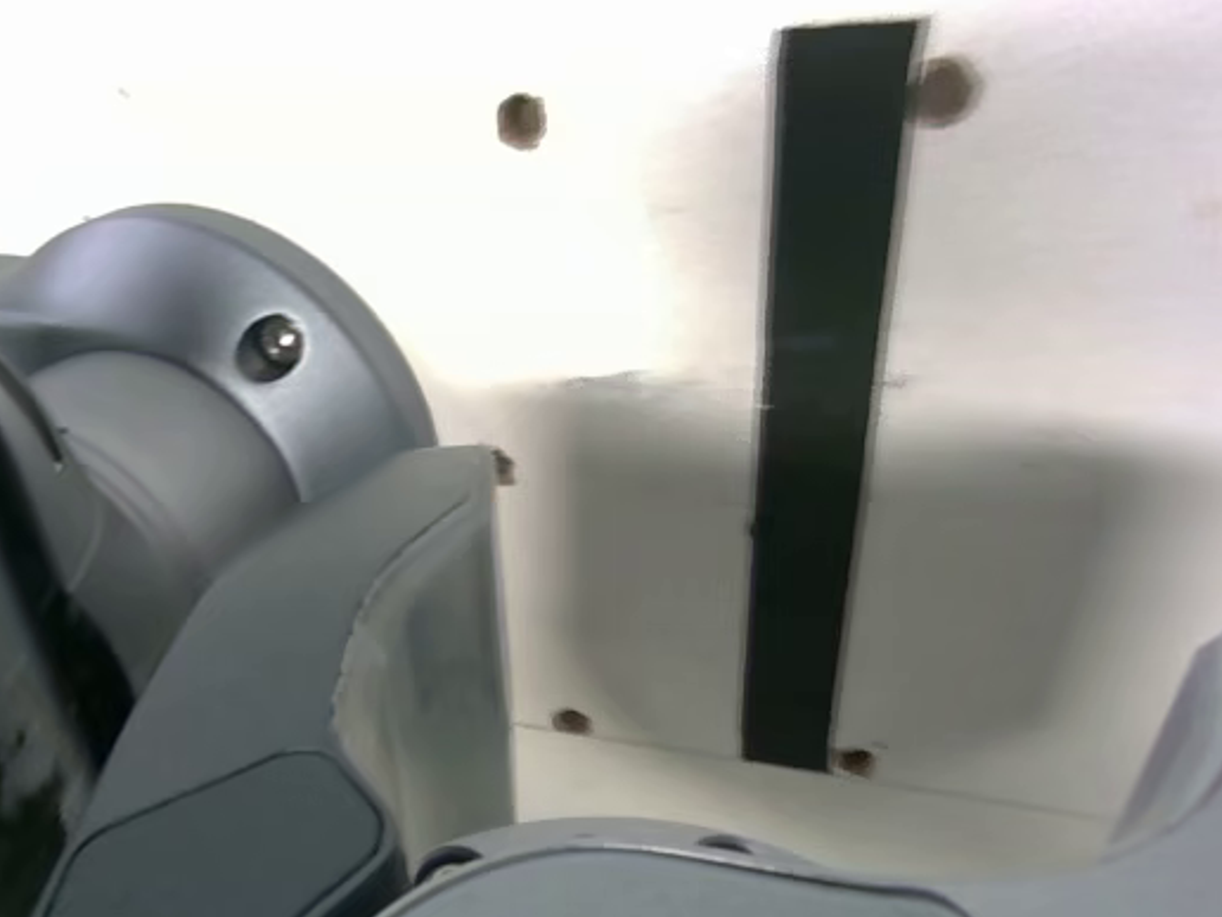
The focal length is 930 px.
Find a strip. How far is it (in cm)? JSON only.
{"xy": [822, 375], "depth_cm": 16.1}
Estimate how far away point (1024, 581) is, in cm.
17.0
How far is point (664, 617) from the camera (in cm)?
20.0
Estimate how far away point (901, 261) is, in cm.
14.8
